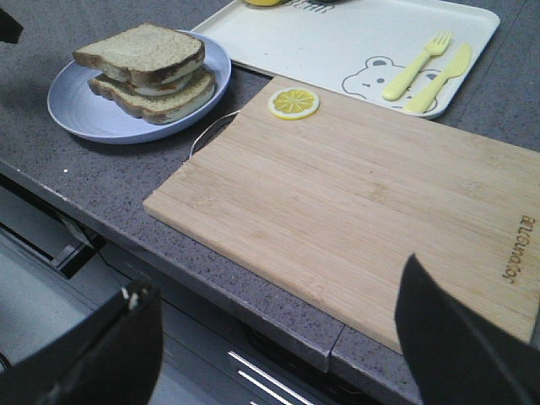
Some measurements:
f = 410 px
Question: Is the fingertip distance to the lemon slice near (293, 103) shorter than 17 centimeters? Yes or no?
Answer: no

